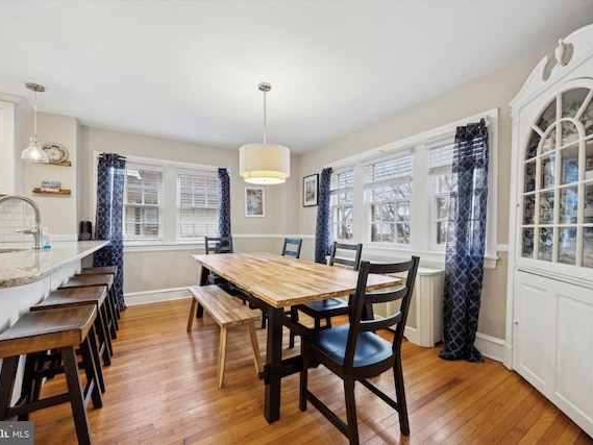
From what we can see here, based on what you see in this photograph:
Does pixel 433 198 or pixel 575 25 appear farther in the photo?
pixel 433 198

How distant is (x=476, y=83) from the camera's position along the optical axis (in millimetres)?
2443

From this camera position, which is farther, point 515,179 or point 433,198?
point 433,198

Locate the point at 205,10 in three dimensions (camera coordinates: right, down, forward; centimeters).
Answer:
(-58, -134, 166)

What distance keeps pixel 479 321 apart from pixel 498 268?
52 cm

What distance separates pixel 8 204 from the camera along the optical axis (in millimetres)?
2988

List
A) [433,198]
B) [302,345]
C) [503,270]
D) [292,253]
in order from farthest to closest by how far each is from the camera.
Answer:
[292,253] > [433,198] > [503,270] > [302,345]

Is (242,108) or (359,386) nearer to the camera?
(359,386)

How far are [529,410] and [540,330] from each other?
1.67 feet

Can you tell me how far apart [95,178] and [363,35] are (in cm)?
370

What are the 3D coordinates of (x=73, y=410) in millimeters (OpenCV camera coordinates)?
(-1045, 878, 1226)

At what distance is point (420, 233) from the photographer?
9.62 feet

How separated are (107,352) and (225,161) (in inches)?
127

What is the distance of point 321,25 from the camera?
179cm

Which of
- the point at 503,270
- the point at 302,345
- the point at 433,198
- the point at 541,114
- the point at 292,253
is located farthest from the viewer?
the point at 292,253

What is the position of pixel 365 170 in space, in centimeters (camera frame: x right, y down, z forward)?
(97, -74, 370)

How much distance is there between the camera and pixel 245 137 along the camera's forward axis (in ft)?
13.2

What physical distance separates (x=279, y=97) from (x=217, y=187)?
7.33ft

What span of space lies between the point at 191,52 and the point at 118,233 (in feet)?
8.75

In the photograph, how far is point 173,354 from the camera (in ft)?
7.69

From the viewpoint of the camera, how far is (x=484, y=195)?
231cm

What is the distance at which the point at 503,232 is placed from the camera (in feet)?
7.44

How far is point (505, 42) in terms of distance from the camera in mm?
1959
